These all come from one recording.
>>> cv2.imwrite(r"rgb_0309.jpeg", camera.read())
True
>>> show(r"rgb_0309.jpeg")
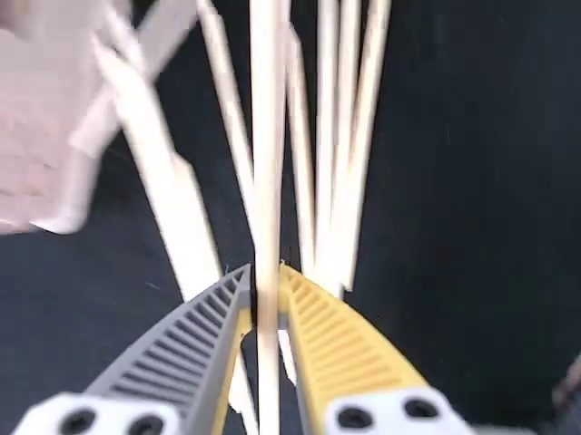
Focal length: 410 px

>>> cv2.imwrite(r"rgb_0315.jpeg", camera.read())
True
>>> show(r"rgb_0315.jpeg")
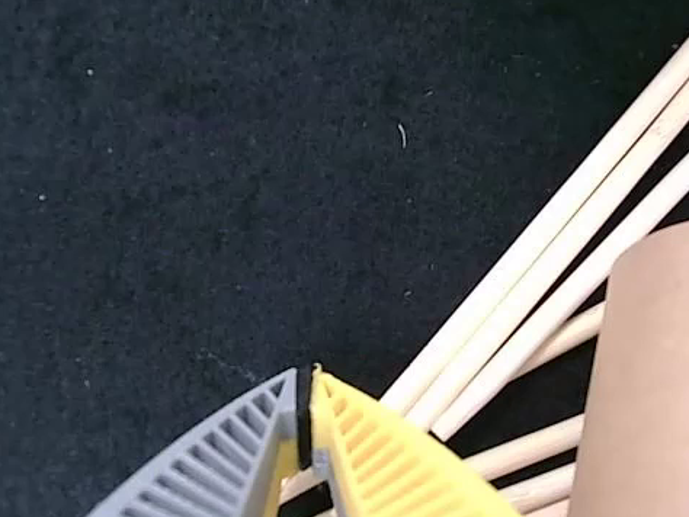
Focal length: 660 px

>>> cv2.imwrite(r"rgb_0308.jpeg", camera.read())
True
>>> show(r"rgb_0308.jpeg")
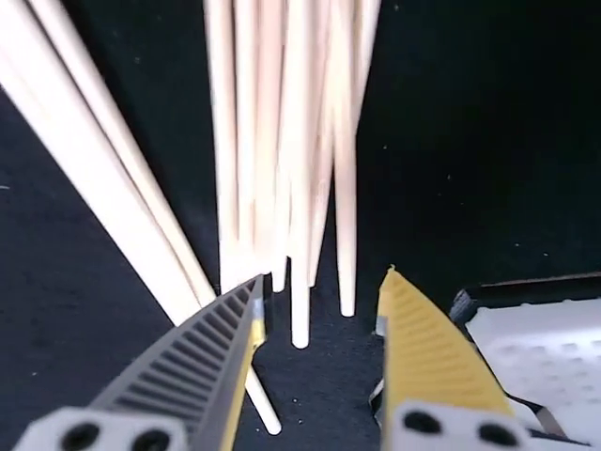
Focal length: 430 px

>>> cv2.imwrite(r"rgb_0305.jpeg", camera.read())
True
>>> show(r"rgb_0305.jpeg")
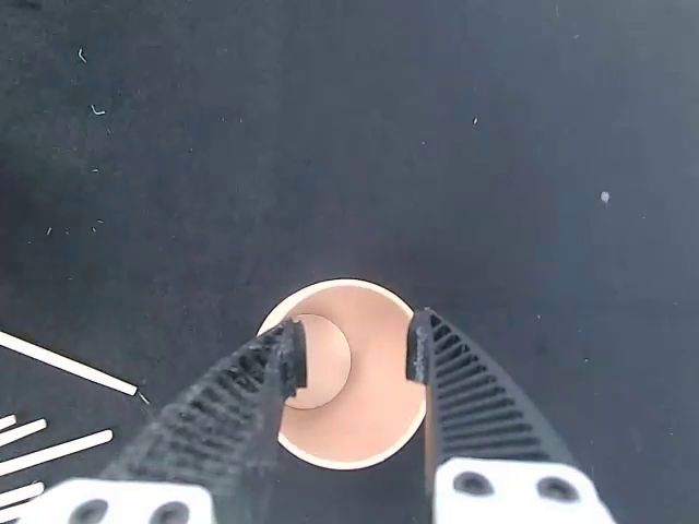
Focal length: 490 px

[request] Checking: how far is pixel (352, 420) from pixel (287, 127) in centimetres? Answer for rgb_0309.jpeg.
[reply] 16.6
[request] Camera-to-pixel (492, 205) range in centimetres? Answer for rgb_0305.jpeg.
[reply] 34.7
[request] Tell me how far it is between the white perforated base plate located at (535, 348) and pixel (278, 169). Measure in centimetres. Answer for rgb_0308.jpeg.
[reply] 10.5
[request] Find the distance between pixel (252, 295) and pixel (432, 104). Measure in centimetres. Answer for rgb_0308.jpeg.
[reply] 7.4
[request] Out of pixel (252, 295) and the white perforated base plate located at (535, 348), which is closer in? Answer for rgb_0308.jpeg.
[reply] pixel (252, 295)
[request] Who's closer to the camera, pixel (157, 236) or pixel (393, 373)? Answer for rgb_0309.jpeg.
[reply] pixel (393, 373)
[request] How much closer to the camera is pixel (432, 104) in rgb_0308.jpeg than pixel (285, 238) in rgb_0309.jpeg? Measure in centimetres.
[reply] 10.1
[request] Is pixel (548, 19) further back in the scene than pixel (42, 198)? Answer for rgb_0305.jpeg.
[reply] Yes.
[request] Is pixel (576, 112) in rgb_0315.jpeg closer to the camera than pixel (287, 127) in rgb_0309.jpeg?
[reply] Yes.
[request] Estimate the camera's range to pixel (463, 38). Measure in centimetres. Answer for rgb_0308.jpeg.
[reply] 11.4
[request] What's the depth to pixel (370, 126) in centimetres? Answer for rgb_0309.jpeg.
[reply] 20.9
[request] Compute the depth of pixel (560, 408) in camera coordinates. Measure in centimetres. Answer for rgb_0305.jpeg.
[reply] 34.1
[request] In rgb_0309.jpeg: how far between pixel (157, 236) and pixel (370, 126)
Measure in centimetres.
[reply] 13.4
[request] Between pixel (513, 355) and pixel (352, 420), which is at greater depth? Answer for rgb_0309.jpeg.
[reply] pixel (513, 355)
